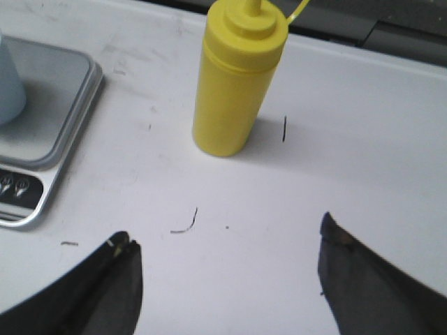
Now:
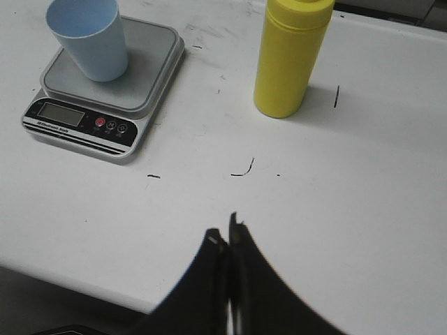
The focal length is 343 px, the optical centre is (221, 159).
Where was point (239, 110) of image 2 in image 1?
[176, 150]
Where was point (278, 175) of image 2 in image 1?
[227, 227]
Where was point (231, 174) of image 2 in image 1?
[171, 231]
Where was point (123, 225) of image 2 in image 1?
hidden
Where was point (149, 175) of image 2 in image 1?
[63, 243]
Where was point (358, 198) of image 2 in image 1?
[315, 249]
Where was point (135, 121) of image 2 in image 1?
[40, 174]
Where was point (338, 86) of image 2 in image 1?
[285, 116]
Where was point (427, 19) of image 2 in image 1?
[368, 41]
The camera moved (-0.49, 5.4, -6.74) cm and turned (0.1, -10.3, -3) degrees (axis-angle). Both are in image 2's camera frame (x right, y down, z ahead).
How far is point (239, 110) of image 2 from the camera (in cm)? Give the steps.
Match in image 1: (176, 150)
Lens distortion: small
With the camera's turn undone = (176, 150) rotated by (-0.1, 10.3, 3) degrees = (238, 150)
Disparity in y = 150 - 110 = 40 px
Pixels from centre = 150 - 159 = -9 px
Depth = (focal length * move down - pixels from centre * move ahead) / disparity = (343 * 5.4 - (-9) * (-6.74)) / 40 = (1852.2 - 60.66) / 40 = 1791.54 / 40 = 44.8 cm
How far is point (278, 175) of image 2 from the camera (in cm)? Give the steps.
Match in image 1: (227, 227)
Lens distortion: small
With the camera's turn undone = (227, 227) rotated by (-0.1, 10.3, 3) degrees = (286, 231)
Disparity in y = 231 - 175 = 56 px
Pixels from centre = 231 - 159 = 72 px
Depth = (focal length * move down - pixels from centre * move ahead) / disparity = (343 * 5.4 - 72 * (-6.74)) / 56 = (1852.2 - (-485.28)) / 56 = 2337.48 / 56 = 41.7 cm
